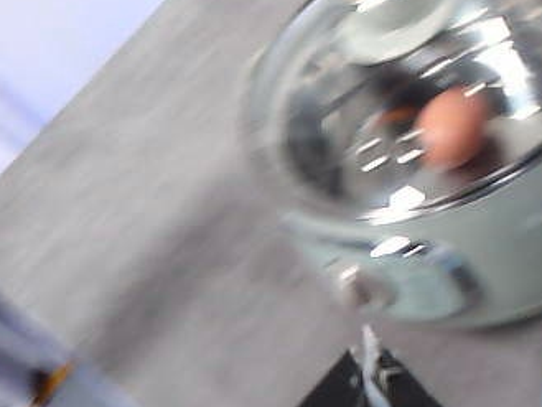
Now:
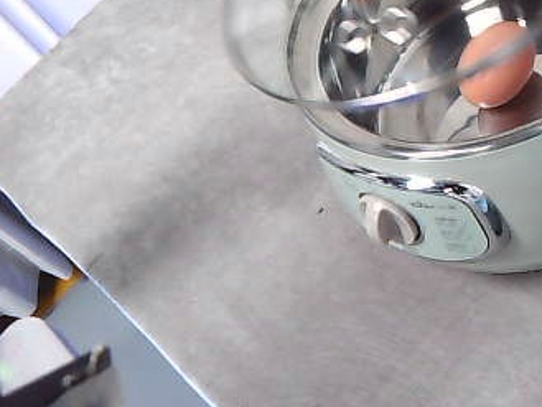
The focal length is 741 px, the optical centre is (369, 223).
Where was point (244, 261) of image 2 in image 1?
[226, 338]
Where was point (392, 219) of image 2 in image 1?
[365, 283]
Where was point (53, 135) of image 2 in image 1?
[33, 229]
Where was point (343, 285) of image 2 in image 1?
[325, 354]
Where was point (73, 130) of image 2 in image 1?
[52, 223]
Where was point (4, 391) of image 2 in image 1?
out of view
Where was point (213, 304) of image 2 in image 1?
[197, 383]
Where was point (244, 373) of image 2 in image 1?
out of view
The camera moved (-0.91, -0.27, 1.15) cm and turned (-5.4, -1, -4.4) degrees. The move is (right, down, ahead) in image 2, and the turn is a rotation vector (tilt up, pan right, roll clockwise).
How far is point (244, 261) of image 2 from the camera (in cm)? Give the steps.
Same point in image 1: (226, 338)
Lens distortion: small
With the camera's turn undone = (226, 338) rotated by (5.4, 1, 4.4) degrees = (235, 256)
Parallax in x = 235 - 244 = -9 px, too small to triangulate
Estimated depth ≈ 55.6 cm
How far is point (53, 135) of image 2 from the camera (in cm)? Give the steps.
Same point in image 1: (33, 229)
Lens distortion: small
With the camera's turn undone = (33, 229) rotated by (5.4, 1, 4.4) degrees = (50, 134)
Parallax in x = 50 - 53 = -3 px, too small to triangulate
Estimated depth ≈ 75.3 cm
